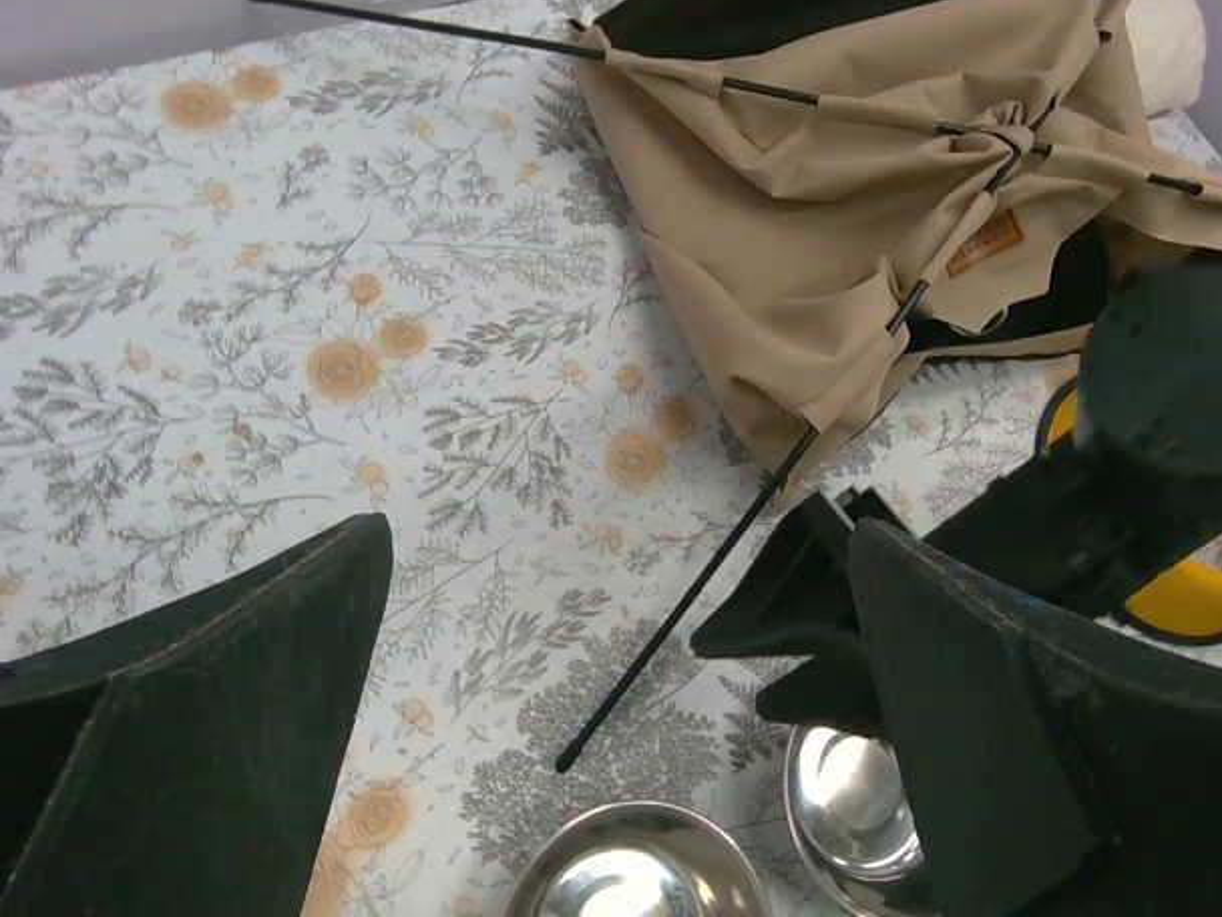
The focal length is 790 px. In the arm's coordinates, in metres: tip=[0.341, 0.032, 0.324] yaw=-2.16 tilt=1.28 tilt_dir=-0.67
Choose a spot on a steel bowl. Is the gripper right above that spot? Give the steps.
Steel bowl: at (640, 857)
Where the gripper would land: (473, 686)
Gap right in the picture ≈ 0.093 m
Gap up in the picture ≈ -0.083 m
Picture right, in the arm's axes = (cos(yaw), sin(yaw)) = (cos(-2.16), sin(-2.16)) = (-0.556, -0.831)
Picture up, in the arm's axes = (-sin(yaw), cos(yaw)) = (0.831, -0.556)
Move = gap right × picture right + gap up × picture up = 0.093 × (-0.556, -0.831) + (-0.083) × (0.831, -0.556) = (-0.121, -0.031) m
Goal = tip + move = (0.341, 0.032) + (-0.121, -0.031) = (0.220, 0.001) m
Length of the move = √((-0.121)² + (-0.031)²) = 0.125 m
Lined up (within 0.02 m)? 0.125 ≥ 0.02, so no
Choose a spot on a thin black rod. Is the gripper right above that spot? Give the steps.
Thin black rod: at (632, 674)
Where the gripper would land: (473, 686)
Gap right in the picture ≈ 0.086 m
Gap up in the picture ≈ 0.010 m
Picture right, in the arm's axes = (cos(yaw), sin(yaw)) = (cos(-2.16), sin(-2.16)) = (-0.556, -0.831)
Picture up, in the arm's axes = (-sin(yaw), cos(yaw)) = (0.831, -0.556)
Move = gap right × picture right + gap up × picture up = 0.086 × (-0.556, -0.831) + 0.010 × (0.831, -0.556) = (-0.040, -0.077) m
Goal = tip + move = (0.341, 0.032) + (-0.040, -0.077) = (0.301, -0.045) m
Length of the move = √((-0.040)² + (-0.077)²) = 0.087 m
Lined up (within 0.02 m)? 0.087 ≥ 0.02, so no
